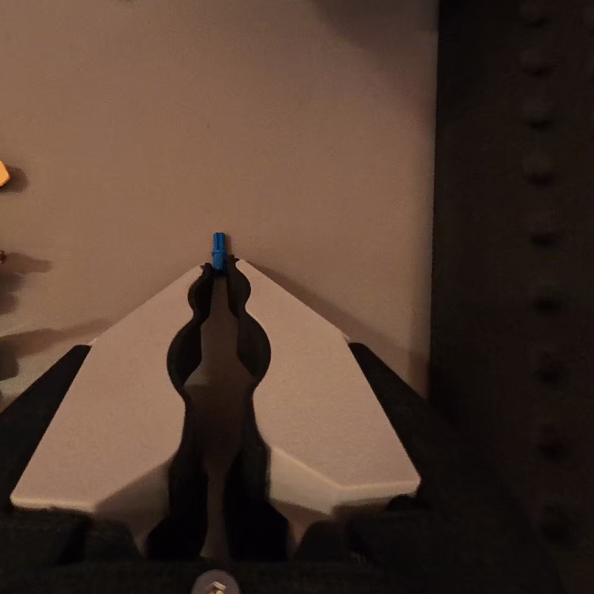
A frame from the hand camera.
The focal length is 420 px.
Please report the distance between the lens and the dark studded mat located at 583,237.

15.3 cm from the camera.

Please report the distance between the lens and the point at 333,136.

17.3 cm from the camera.

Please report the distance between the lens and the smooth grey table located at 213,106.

16.9 cm from the camera.

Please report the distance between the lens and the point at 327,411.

8.1 cm from the camera.

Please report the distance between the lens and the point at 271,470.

7.0 cm from the camera.

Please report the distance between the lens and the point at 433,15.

19.4 cm from the camera.

